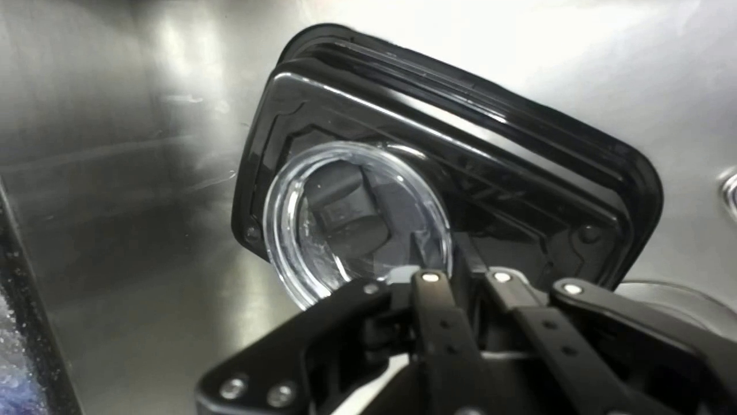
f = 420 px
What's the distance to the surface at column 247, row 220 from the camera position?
Close to 24.4 cm.
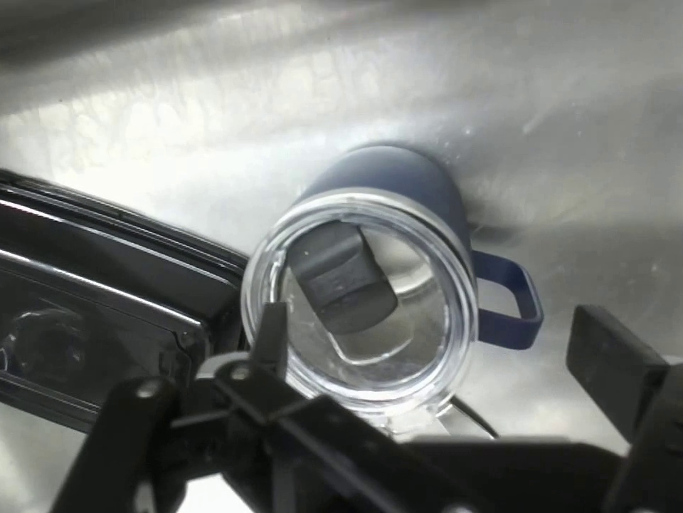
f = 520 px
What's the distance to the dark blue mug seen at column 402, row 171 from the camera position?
Close to 22.7 cm.
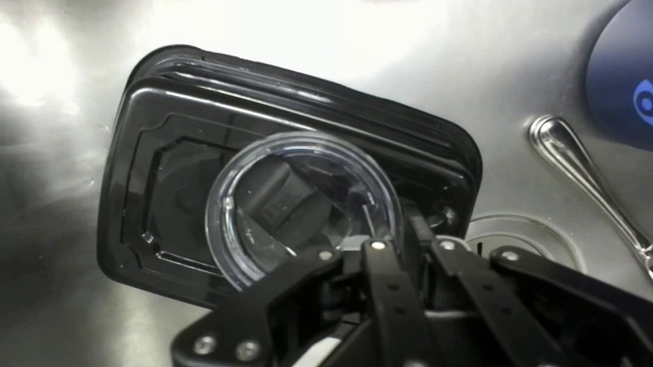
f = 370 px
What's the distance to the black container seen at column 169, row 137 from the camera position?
Close to 18.0 cm.
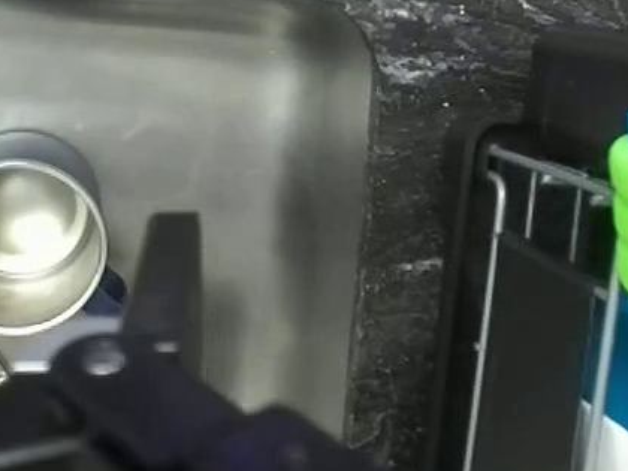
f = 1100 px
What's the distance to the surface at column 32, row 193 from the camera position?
Close to 63.1 cm.
